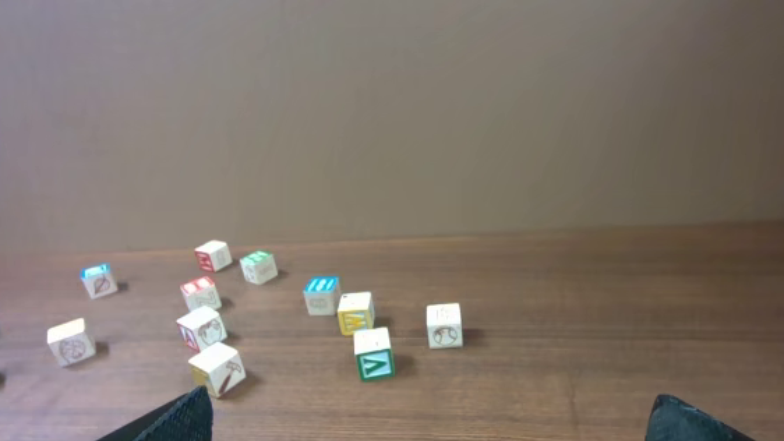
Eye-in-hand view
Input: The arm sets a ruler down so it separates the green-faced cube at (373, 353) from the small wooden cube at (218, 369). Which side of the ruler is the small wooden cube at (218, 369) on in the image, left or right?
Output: Left
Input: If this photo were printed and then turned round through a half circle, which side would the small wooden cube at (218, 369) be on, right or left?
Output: Right
